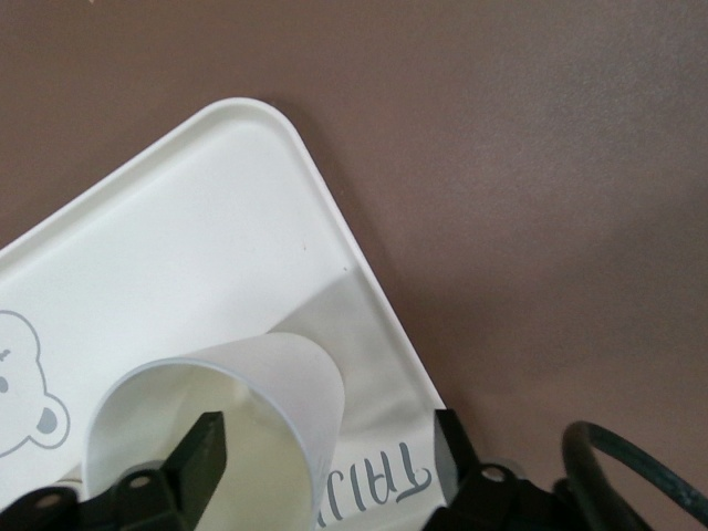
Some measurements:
The distance between the lens and the spot at [506, 262] is 187 millimetres.
Ranking the spot at [479, 86] and the spot at [301, 387] by depth, the farther comes out as the spot at [479, 86].
Between the white cup at [260, 386] and the spot at [454, 302], the one more in the foreground is the white cup at [260, 386].
Looking through the camera, the spot at [676, 249] is about 173 millimetres away.
The Euclidean distance from the spot at [674, 84] to the spot at [676, 249] measures 66 millimetres.
Looking through the camera, the spot at [331, 45] is about 194 millimetres away.
The range from the camera to the spot at [674, 84] is 170 millimetres.
